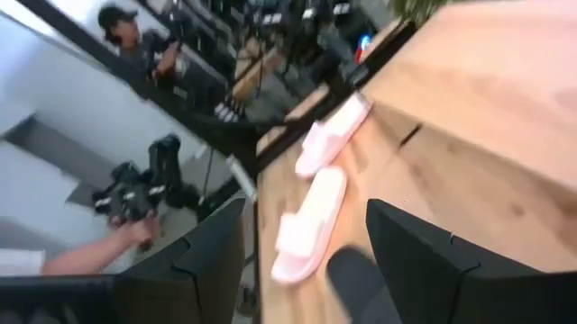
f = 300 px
Would the hand remain short of the pink slides at pixel (310,220) following a 16 cm forward move along its axis?
Answer:
Yes.
